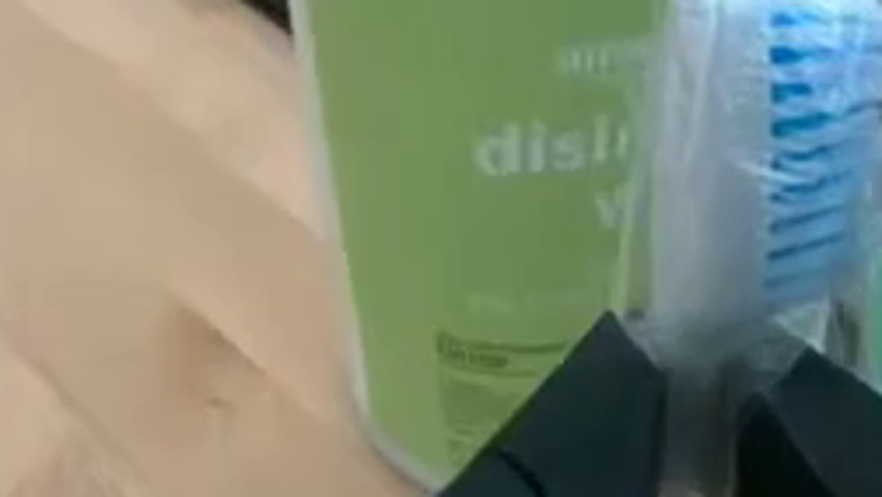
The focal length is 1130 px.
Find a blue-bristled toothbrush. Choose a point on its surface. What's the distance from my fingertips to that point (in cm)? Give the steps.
Where the fingertips would meet: at (680, 352), depth ≈ 10.9 cm
Blue-bristled toothbrush: at (778, 47), depth ≈ 9.1 cm
Ahead = object depth - fingertip depth = 9.1 - 10.9 = -1.8 cm
Right of the fingertips ≈ 0.6 cm
Down from the fingertips ≈ -2.7 cm
Straight-line distance = √(ahead² + right² + down²) = √((-1.8)² + 0.6² + (-2.7)²) = 3.3 cm
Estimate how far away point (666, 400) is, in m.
0.089
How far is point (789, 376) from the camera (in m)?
0.088
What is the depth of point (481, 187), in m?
0.222
